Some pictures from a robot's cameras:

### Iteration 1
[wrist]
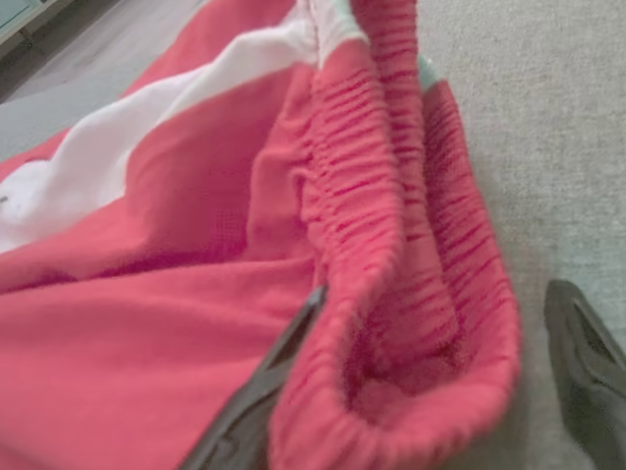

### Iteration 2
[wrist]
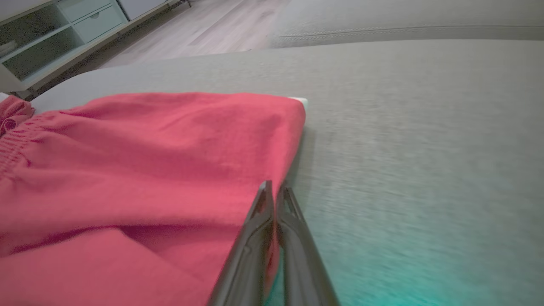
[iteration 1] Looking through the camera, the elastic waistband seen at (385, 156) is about 91 millimetres away.
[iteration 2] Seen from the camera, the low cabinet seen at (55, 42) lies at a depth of 1459 millimetres.
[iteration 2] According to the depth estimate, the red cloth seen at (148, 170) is 116 millimetres from the camera.
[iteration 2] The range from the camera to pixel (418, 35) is 320 millimetres.
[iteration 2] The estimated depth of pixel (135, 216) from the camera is 98 millimetres.
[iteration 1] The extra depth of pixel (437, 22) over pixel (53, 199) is 43 millimetres.
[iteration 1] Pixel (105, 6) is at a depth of 2532 millimetres.
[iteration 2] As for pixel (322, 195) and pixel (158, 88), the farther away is pixel (158, 88).
